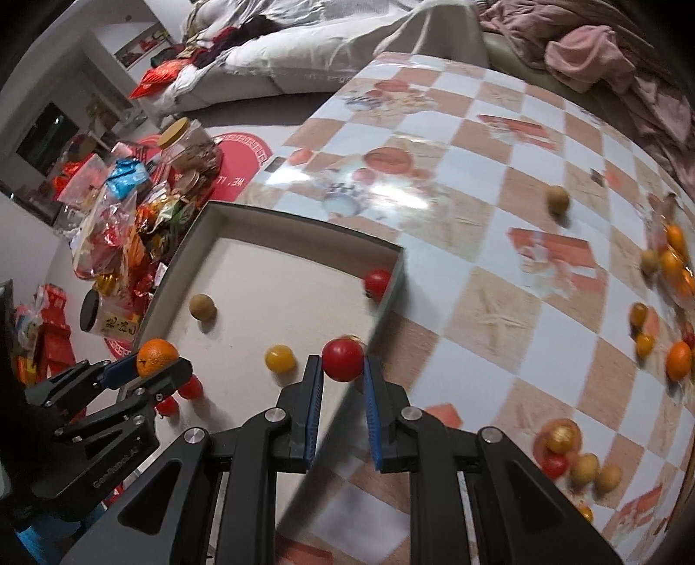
<question>Give me the direct distance from the surface at (129, 280) to the surface at (500, 224). (in inches)</question>
<answer>The distance is about 27.0 inches.</answer>
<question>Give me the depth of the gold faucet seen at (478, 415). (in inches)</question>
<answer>I can't tell, because I don't see any gold faucet.</answer>
<question>the surface at (300, 129) further than 7 inches from cam
Write 1 for yes and 0 for no.</question>
<answer>1</answer>
<question>Give the pixel coordinates of a red tomato.</question>
<answer>(343, 359)</answer>
<question>Find the checkered tablecloth and give the pixel.</question>
<answer>(478, 173)</answer>
